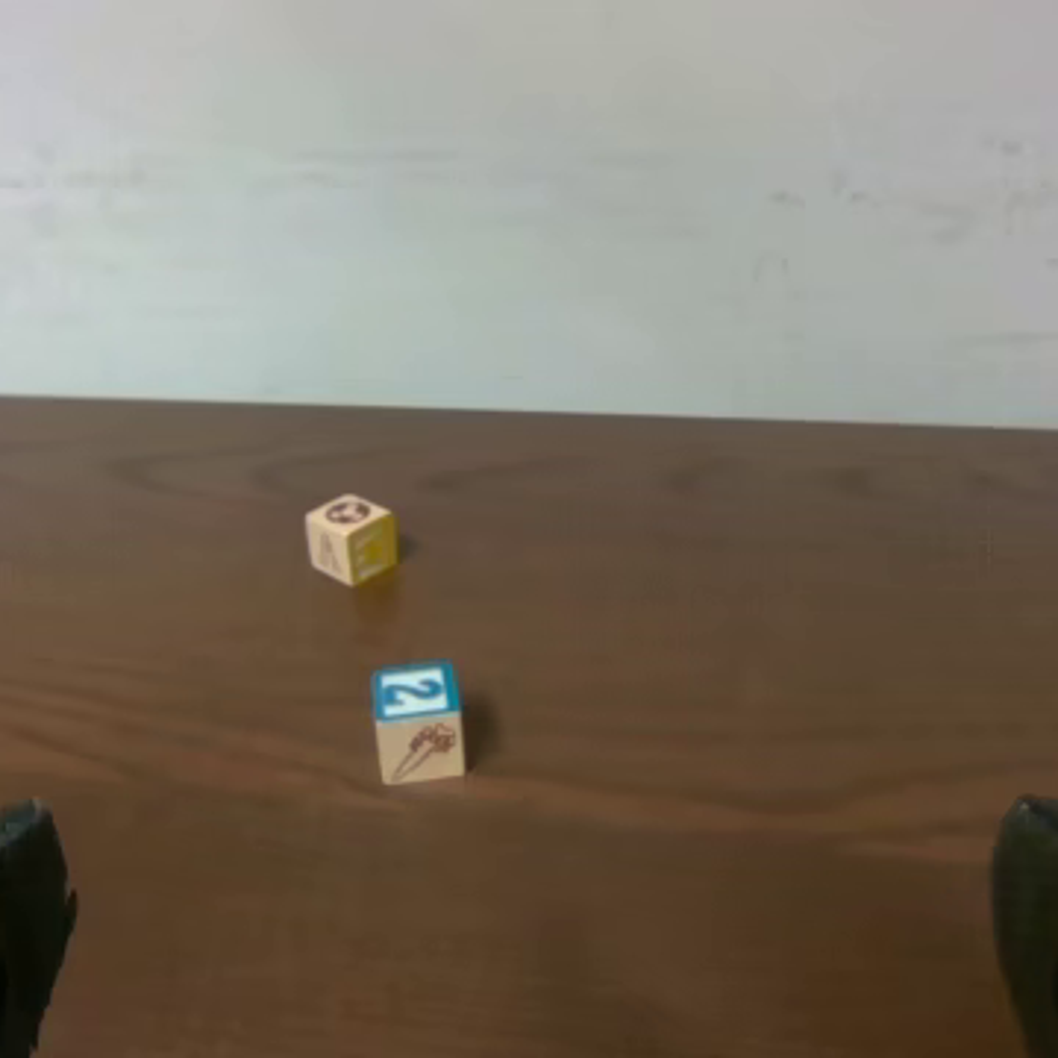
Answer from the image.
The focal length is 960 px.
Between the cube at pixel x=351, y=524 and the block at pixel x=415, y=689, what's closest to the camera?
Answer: the block
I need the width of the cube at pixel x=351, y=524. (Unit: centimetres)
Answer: Maybe 4.0 centimetres.
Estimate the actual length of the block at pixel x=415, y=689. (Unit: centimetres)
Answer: Around 4.0 centimetres long.
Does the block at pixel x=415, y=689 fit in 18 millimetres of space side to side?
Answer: No.
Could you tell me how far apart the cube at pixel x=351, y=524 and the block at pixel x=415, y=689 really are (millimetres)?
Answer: My estimate is 128 millimetres.
